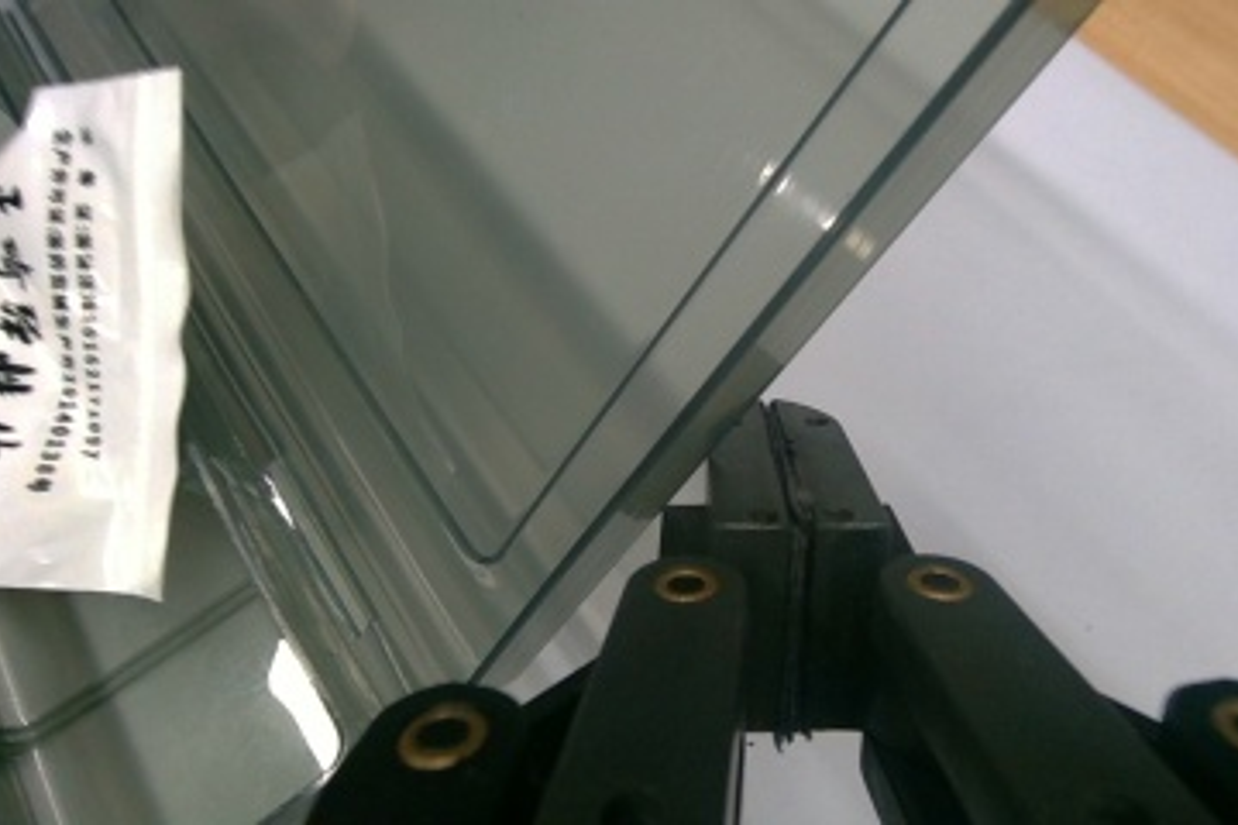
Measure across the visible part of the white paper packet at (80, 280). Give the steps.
Real size ≈ 7.7 cm
Edge pixels: (80, 84), (80, 589)
Apparent size = 589 − 84 = 505 px
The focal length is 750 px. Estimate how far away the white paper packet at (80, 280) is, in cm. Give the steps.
Distance = focal length × real size ÷ apparent size = 750 × 7.7 ÷ 505 = 11.4 cm
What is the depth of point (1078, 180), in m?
0.175
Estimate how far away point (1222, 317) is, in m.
0.160
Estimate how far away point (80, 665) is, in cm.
13.7
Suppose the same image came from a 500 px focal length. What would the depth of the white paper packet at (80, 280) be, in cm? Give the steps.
Distance = focal length × real size ÷ apparent size = 500 × 7.7 ÷ 505 = 7.6 cm
